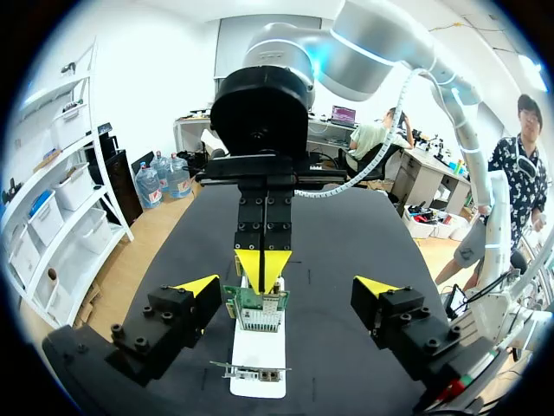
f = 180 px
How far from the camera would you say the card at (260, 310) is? 7.2 in.
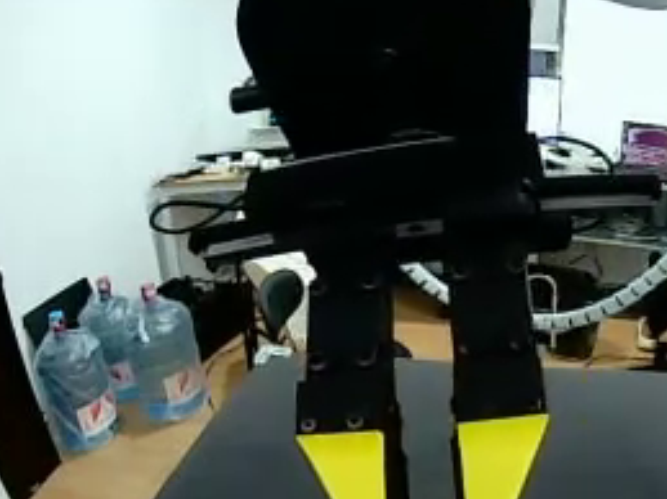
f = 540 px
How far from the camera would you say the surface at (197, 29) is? 114.4 in.
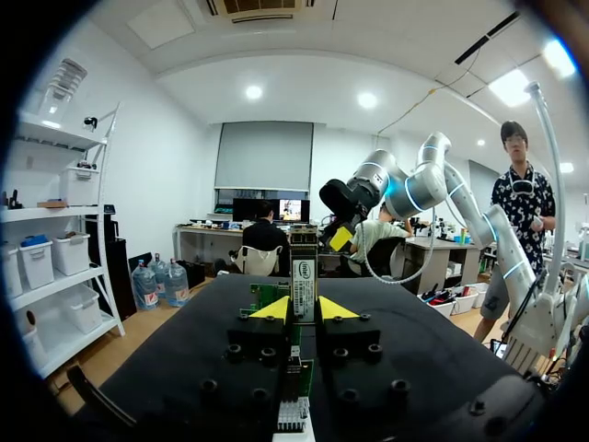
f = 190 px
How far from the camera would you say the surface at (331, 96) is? 81.2 in.
